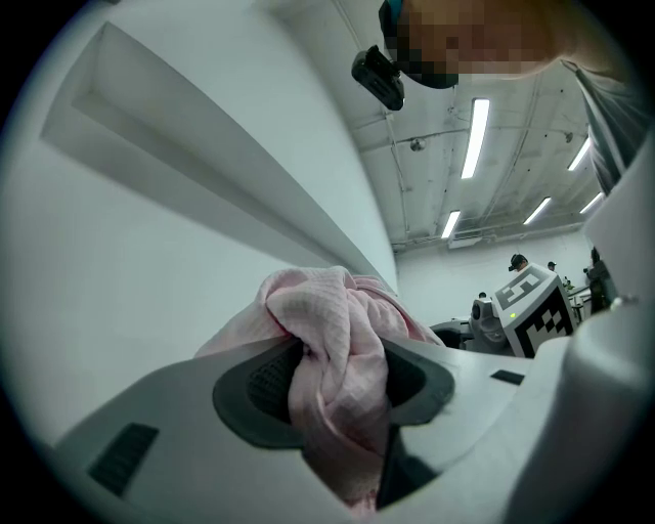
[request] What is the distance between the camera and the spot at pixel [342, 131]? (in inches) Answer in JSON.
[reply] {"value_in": 41.4}
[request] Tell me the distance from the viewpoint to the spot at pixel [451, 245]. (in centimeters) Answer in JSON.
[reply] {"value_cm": 373.6}
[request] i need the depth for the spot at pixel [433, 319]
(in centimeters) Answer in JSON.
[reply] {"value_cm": 365.0}
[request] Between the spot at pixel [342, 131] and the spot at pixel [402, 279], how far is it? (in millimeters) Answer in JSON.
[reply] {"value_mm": 4282}
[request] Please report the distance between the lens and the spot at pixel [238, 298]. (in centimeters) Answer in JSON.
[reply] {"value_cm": 34.5}
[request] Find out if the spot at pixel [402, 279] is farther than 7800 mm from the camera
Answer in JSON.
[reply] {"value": false}
